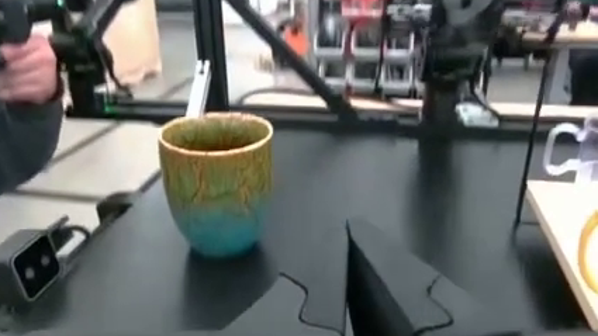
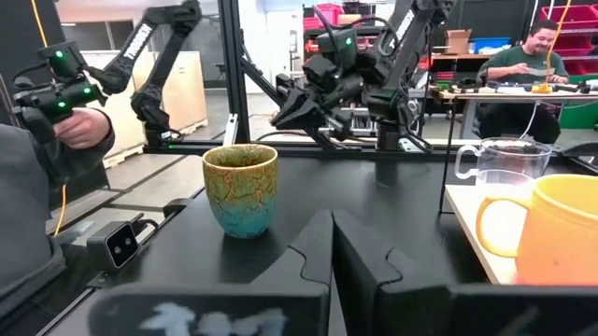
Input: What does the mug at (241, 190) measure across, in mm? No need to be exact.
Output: 90
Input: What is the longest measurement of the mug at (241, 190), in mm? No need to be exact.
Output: 135
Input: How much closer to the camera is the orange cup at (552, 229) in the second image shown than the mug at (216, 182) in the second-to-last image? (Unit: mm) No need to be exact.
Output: 142
